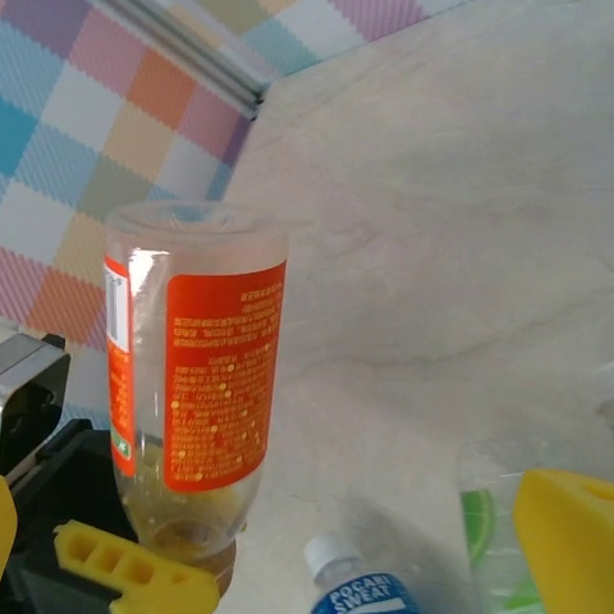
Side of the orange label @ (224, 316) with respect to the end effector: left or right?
Left
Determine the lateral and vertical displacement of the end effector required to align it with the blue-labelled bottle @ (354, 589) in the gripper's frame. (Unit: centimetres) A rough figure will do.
Right 5 cm, then down 19 cm
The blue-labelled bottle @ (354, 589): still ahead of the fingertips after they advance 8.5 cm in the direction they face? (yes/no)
Yes
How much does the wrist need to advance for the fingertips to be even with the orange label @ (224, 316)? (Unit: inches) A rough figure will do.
About 2 in
